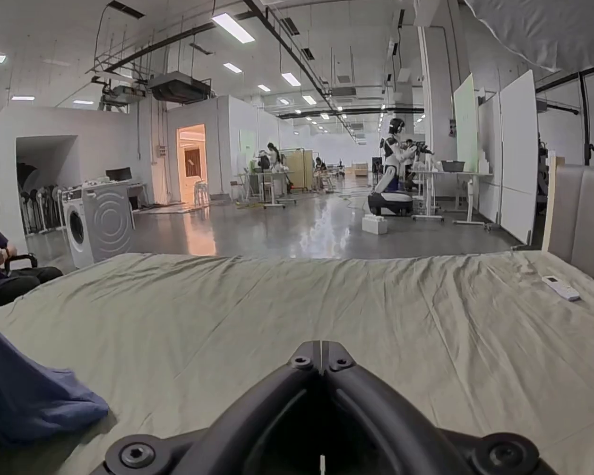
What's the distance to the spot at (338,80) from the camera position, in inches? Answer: 276.4 inches.
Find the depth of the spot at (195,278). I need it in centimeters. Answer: 85.3 centimeters.
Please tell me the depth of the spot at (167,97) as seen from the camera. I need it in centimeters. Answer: 609.7 centimeters.
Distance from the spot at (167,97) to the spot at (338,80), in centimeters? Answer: 489.8 centimeters.
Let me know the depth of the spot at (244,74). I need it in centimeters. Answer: 689.2 centimeters.
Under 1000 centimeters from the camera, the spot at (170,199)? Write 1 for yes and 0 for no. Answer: 1
